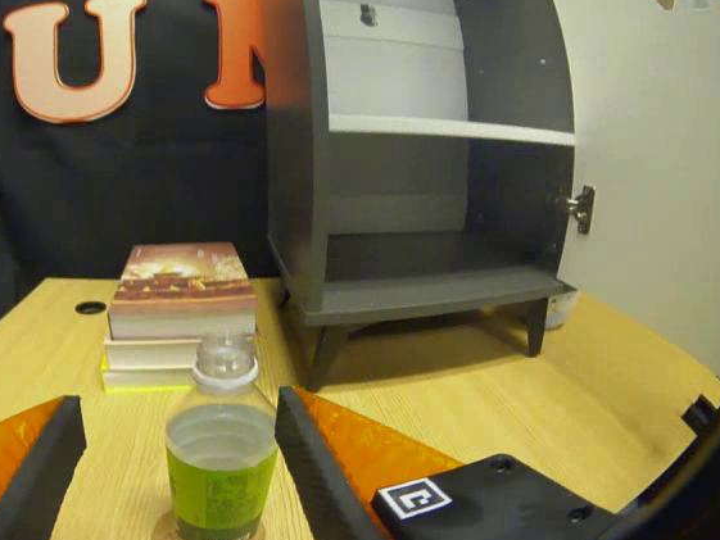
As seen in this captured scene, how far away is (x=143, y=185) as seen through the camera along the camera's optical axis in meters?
0.731

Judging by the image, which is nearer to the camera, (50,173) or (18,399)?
(18,399)

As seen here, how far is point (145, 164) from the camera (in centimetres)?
71.5

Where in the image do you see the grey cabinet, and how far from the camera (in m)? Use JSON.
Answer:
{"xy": [420, 95], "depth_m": 0.697}

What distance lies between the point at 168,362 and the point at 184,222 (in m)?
0.427

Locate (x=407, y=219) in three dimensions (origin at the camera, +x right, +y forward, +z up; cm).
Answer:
(9.0, 75.0, 9.8)

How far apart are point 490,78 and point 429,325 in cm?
48.6

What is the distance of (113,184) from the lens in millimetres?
711

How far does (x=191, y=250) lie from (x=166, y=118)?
0.328 meters

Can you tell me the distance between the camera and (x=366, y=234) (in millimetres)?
721

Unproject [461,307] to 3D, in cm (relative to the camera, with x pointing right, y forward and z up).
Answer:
(12.8, 49.5, -5.2)

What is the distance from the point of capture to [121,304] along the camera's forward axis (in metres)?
0.426

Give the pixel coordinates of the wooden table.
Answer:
(510, 403)

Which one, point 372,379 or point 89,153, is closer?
point 372,379

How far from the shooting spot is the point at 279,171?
0.590 m

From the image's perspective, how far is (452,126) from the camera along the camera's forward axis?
42.3 centimetres

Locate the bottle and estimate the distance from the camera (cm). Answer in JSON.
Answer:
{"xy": [221, 467], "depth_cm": 18.8}

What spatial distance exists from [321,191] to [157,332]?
28.3 cm

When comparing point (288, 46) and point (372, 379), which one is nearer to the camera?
point (288, 46)

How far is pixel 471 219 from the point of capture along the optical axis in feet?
2.570
